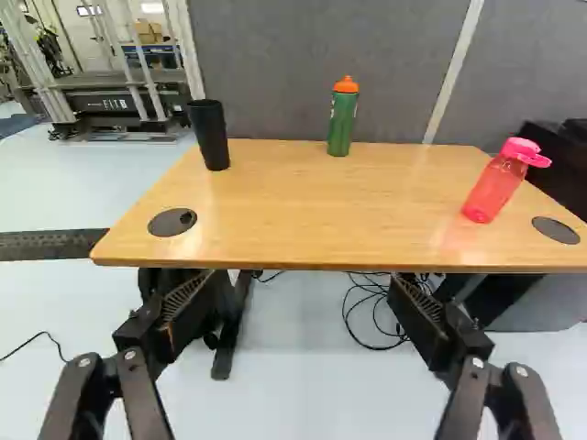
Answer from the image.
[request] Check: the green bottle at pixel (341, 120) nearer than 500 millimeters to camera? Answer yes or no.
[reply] no
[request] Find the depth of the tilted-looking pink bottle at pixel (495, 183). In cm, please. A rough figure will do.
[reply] Looks like 41 centimeters.
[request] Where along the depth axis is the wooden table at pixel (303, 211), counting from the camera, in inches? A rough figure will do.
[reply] Its depth is about 19 inches.
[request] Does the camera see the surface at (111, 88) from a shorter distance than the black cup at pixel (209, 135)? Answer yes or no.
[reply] no
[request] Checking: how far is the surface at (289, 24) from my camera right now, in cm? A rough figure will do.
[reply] 63 centimeters from the camera.
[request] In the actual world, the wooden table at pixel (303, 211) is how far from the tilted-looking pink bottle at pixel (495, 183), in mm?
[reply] ~375 millimeters
